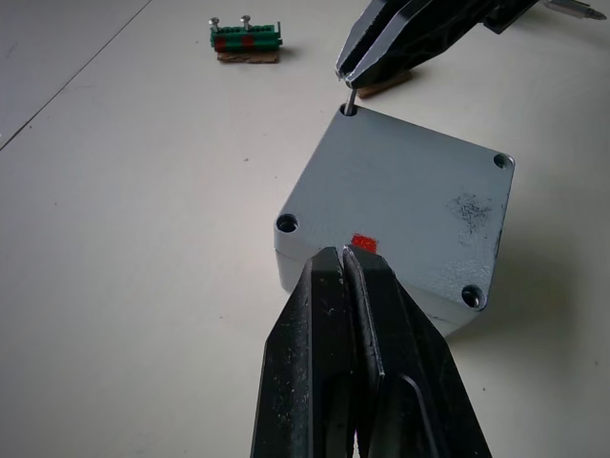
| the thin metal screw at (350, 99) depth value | 15.7 cm |
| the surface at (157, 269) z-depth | 18.5 cm |
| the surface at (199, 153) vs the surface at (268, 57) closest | the surface at (199, 153) |
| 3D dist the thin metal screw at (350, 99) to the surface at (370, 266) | 10.1 cm |
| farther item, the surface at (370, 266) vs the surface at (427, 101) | the surface at (427, 101) |
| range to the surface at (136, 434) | 15.1 cm |
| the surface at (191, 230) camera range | 19.5 cm |
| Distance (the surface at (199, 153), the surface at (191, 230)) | 5.2 cm |
